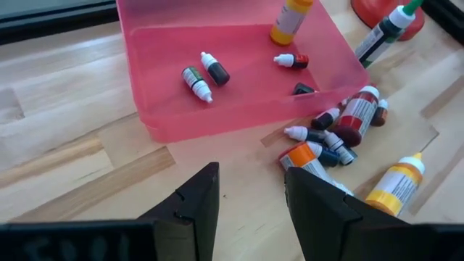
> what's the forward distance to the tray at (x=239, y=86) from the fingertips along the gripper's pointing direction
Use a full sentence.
The tray at (x=239, y=86) lies ahead of the gripper tips, along the gripper axis, by 21 cm.
